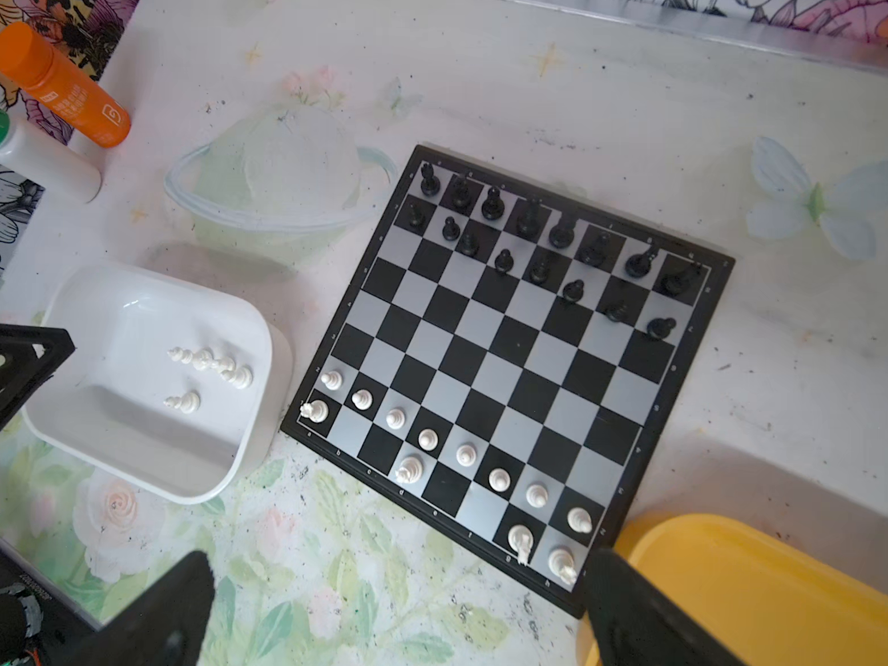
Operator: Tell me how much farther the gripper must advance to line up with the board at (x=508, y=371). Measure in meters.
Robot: About 0.217 meters along the axis.
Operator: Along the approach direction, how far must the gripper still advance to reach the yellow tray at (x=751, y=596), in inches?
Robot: Close to 4.3 inches.
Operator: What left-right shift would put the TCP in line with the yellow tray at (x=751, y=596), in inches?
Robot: 10.1 inches to the right, more or less.
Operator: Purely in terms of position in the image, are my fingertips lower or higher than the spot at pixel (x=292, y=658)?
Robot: In the image, the fingertips appear higher than the spot at pixel (x=292, y=658).
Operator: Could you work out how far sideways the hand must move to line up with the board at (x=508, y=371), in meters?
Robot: Around 0.094 meters to the right.
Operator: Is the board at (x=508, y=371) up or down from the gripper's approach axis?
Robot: It's down in the gripper's frame.
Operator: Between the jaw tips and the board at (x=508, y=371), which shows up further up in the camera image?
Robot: In the camera image, the board at (x=508, y=371) appears further up.
